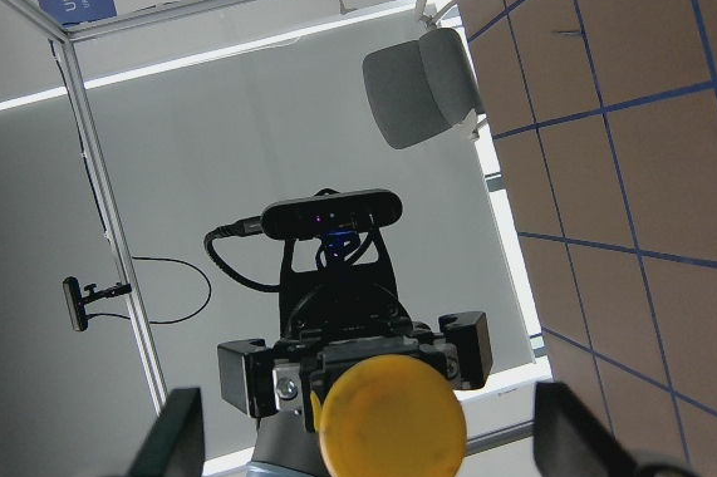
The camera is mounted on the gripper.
how far from the cap at pixel (389,424) are the gripper tips right now
[cm] Format: JSON
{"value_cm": 2.3}

